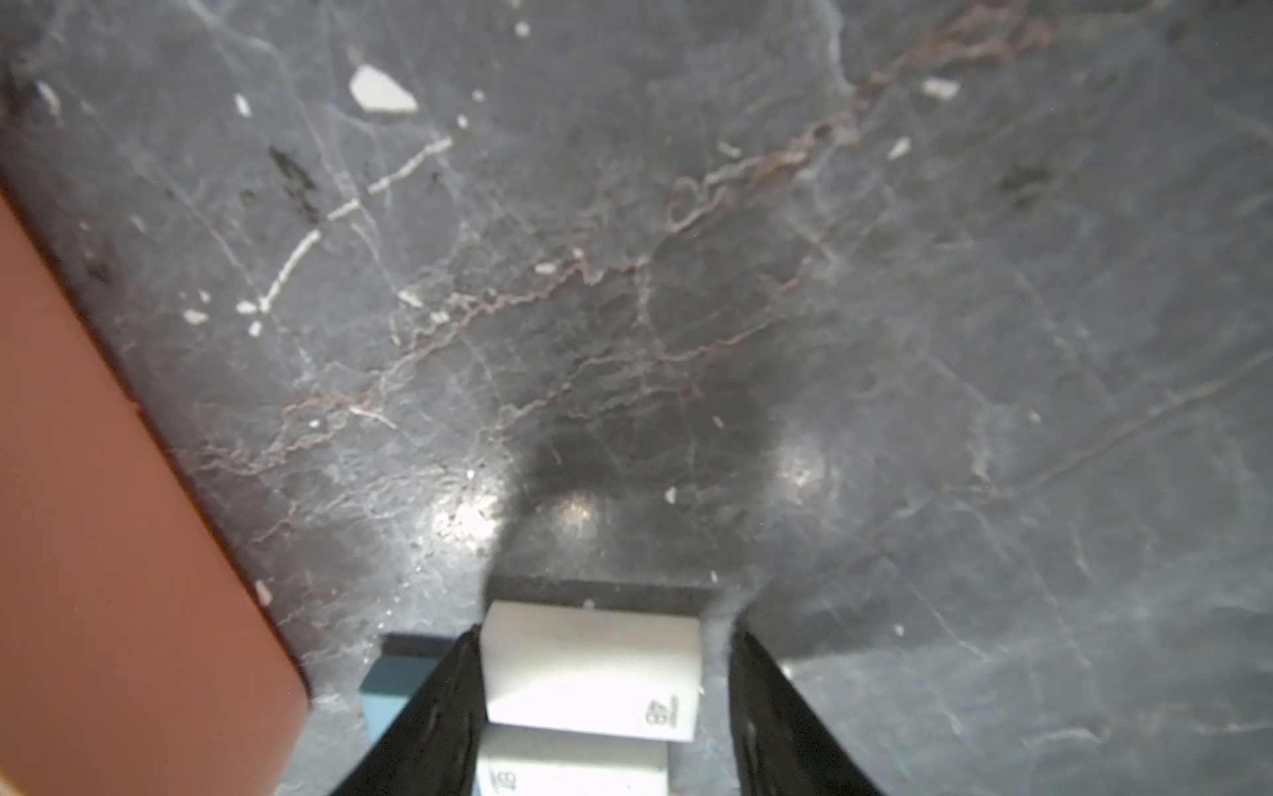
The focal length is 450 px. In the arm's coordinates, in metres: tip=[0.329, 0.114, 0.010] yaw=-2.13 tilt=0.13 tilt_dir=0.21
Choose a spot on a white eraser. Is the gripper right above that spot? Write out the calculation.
White eraser: pixel (593, 672)
Where the gripper would land: (617, 653)
Gap right in the picture ~ -0.004 m
Gap up in the picture ~ 0.000 m
Picture right, in the arm's axes = (cos(yaw), sin(yaw)) = (cos(-2.13), sin(-2.13)) = (-0.531, -0.848)
Picture up, in the arm's axes = (-sin(yaw), cos(yaw)) = (0.848, -0.531)
Move = gap right * picture right + gap up * picture up = -0.004 * (-0.531, -0.848) + 0.000 * (0.848, -0.531) = (0.002, 0.003) m
Target = tip + move = (0.329, 0.114) + (0.002, 0.003) = (0.331, 0.117) m
Distance to move = sqrt(0.002**2 + 0.003**2) = 0.004 m
Lined up (within 0.02 m)? 0.004 < 0.02, so yes
